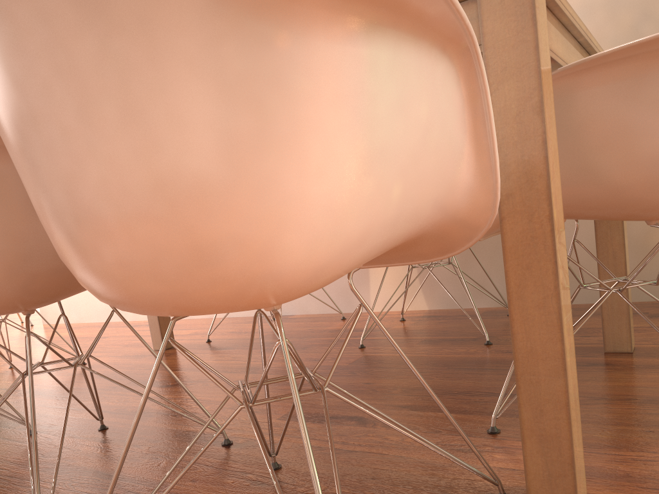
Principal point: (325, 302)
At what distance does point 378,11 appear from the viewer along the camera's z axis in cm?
55

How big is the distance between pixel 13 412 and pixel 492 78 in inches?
75.3

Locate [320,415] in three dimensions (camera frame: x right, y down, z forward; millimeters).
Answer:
(-14, 300, 1497)

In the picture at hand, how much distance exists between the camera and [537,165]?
794 mm

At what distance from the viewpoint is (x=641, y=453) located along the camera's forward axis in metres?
1.05

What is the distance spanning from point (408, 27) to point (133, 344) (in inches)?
108

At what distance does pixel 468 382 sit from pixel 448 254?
773 mm

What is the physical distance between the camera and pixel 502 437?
1.20 metres

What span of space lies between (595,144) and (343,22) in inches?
26.4

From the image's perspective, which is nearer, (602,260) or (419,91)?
(419,91)

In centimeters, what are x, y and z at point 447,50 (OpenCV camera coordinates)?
(15, -30, 68)

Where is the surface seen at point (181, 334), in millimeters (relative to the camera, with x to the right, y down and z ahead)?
(-796, 178, 3150)

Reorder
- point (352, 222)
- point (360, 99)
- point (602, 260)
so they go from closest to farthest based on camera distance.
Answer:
point (360, 99) < point (352, 222) < point (602, 260)

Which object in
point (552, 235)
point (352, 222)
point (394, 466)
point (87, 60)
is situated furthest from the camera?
point (394, 466)

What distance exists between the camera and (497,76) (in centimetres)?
80

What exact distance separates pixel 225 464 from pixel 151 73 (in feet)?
3.12

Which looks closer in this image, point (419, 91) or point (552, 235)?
point (419, 91)

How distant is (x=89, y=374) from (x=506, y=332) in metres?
1.74

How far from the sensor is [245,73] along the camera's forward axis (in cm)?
51

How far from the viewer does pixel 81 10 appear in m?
0.50

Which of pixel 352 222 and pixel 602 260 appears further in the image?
pixel 602 260

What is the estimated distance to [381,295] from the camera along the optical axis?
292 cm

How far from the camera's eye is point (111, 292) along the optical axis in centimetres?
66
